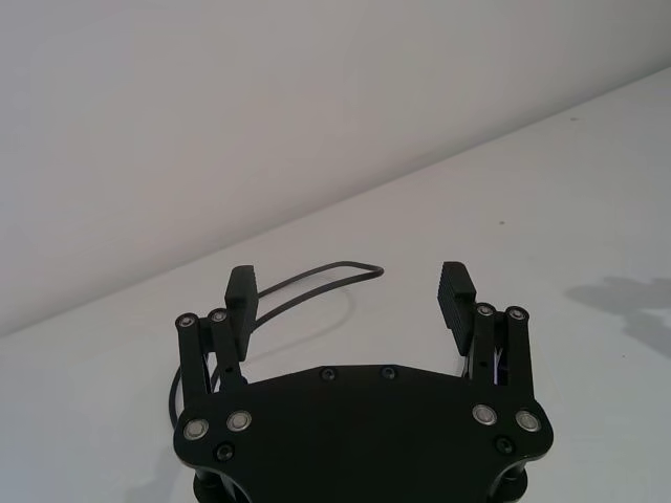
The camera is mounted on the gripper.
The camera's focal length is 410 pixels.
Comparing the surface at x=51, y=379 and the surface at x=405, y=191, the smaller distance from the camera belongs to the surface at x=51, y=379.
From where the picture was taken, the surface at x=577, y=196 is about 489 mm away.
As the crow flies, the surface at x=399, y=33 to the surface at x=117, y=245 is 439 mm.
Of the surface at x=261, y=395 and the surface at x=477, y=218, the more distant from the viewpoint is the surface at x=477, y=218.
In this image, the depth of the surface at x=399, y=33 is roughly 532 mm.
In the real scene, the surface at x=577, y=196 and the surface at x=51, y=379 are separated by 638 mm, point to point.
